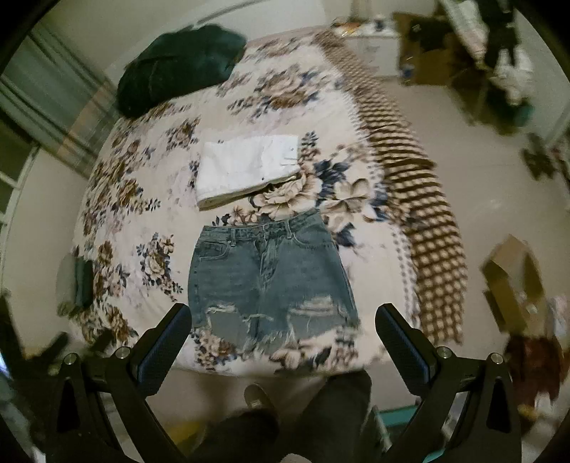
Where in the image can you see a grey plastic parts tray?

I don't see the grey plastic parts tray anywhere in the frame.

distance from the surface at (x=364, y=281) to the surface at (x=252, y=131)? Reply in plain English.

Going straight from the surface at (x=364, y=281) to the surface at (x=252, y=131) covers 644 mm.

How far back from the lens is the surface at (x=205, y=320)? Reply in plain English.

From the look of it, the surface at (x=205, y=320) is 583 mm from the camera.

